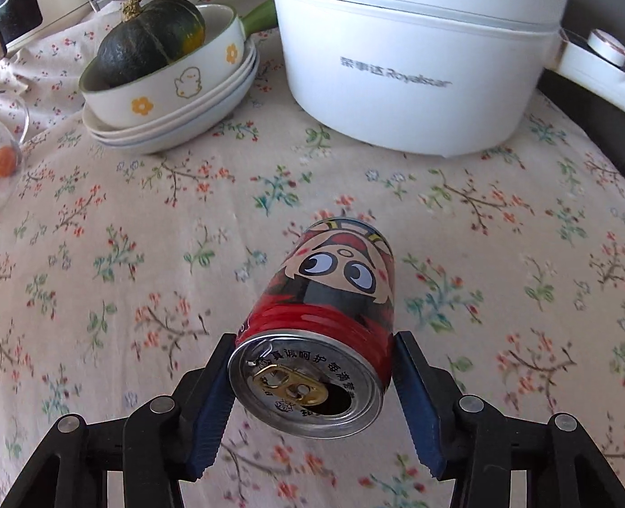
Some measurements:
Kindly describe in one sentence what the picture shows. A black two-fingered gripper is positioned around an opened red can with a cartoon face, lying on a floral tablecloth in front of a white electric pot and a dark green pumpkin in a bowl.
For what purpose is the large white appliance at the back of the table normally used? Cooking food
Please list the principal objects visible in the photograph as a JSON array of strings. ["red drink can", "white electric pot", "dark green pumpkin", "white bowl with a green handle", "stacked white dishes", "floral tablecloth", "black gripper"]
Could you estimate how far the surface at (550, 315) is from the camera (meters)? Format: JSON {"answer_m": 0.151}
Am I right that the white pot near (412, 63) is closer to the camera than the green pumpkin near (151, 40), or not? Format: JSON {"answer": true}
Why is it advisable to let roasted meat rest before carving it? Resting helps the meat retain its juices when it is cut.
